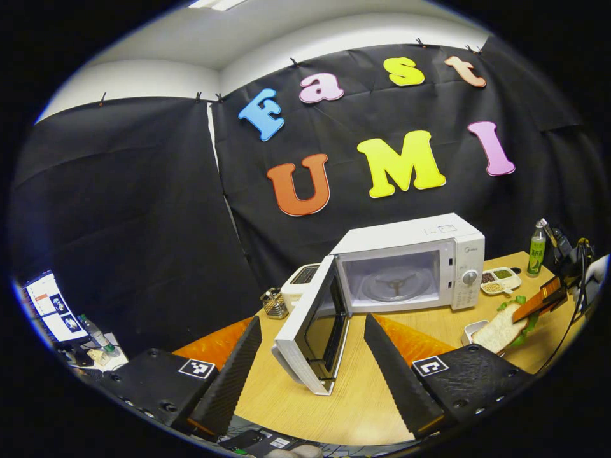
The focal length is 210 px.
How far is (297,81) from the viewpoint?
77.7 cm

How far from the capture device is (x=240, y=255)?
991mm

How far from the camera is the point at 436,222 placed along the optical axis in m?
0.517

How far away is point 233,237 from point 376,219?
2.246 feet

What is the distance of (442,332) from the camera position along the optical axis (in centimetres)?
34.1

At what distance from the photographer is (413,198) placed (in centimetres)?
74.1

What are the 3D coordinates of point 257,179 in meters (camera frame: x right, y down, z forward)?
(-0.234, -0.270, 0.939)

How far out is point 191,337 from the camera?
73.7cm

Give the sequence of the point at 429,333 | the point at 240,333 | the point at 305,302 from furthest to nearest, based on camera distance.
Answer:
the point at 429,333
the point at 305,302
the point at 240,333

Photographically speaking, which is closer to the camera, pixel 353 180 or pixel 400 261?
pixel 400 261

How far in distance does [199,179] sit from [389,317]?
101.2cm

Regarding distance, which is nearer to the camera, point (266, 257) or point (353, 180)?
point (353, 180)

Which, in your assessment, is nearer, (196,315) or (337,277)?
(337,277)

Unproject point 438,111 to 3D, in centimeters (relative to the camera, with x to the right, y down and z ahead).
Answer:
(56.9, -59.3, 60.4)

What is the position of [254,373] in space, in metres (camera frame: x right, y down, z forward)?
(-0.132, 0.402, 0.372)

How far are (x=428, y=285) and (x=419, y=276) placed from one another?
5.5cm

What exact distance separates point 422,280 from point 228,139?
1.133m

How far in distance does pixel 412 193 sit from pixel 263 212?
67.4cm

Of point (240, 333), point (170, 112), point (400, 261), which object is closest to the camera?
point (240, 333)

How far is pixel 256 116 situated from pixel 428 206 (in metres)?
0.957

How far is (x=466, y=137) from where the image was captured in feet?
1.903

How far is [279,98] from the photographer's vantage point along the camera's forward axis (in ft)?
2.725

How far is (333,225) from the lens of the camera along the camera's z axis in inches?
34.38
